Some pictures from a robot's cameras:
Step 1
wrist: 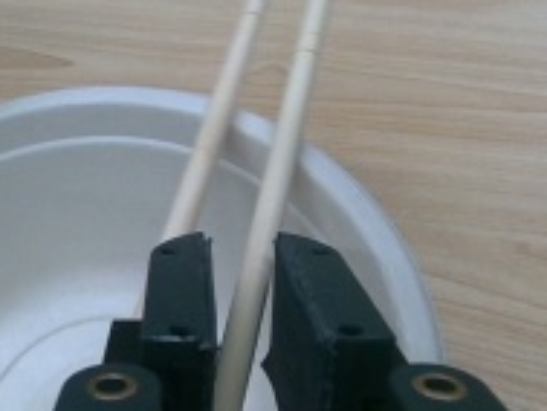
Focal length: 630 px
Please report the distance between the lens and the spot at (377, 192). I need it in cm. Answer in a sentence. That's 18.9 centimetres.
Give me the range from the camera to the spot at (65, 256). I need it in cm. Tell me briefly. Roughly 16.0 centimetres from the viewpoint.
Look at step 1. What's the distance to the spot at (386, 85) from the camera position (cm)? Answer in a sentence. The depth is 21.8 centimetres.
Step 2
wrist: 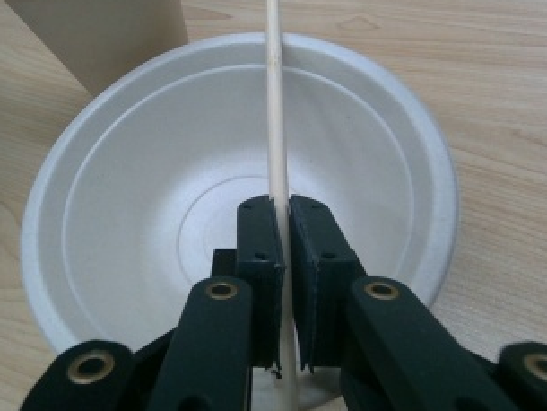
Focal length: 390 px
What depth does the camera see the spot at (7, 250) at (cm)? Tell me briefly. Estimated at 17.4 centimetres.
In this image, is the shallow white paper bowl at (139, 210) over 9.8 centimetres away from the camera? Yes
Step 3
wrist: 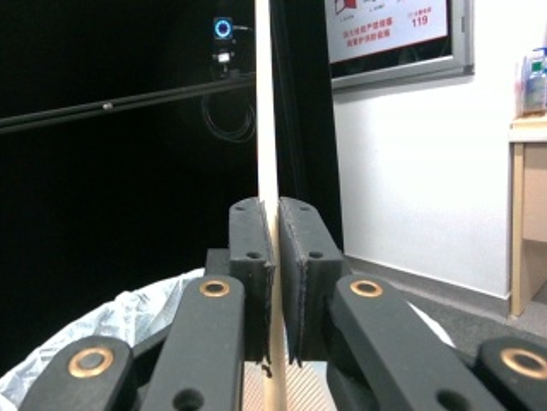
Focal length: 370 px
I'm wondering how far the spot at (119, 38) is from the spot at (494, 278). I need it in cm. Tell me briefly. About 162.1 centimetres apart.
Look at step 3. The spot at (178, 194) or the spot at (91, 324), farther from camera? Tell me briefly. Looks like the spot at (178, 194).
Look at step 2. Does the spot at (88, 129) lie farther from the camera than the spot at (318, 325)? Yes
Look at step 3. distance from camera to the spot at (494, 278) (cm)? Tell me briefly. 150.5 centimetres.
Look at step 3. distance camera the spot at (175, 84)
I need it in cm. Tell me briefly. Somewhere near 132.8 centimetres.
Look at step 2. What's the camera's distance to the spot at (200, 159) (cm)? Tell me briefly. Roughly 17.4 centimetres.
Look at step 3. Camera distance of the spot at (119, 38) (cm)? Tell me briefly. 117.5 centimetres from the camera.
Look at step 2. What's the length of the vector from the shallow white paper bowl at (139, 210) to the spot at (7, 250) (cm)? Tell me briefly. approx 7.1 centimetres
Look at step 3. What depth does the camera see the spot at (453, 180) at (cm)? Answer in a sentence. The depth is 147.9 centimetres.
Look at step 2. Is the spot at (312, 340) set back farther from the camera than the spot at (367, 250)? No
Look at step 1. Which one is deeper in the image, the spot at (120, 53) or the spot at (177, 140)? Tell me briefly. The spot at (120, 53).
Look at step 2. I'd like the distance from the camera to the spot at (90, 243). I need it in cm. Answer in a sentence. Its depth is about 14.3 centimetres.
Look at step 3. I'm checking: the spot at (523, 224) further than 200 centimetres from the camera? No
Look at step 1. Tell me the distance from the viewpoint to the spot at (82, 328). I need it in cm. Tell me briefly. Roughly 15.8 centimetres.
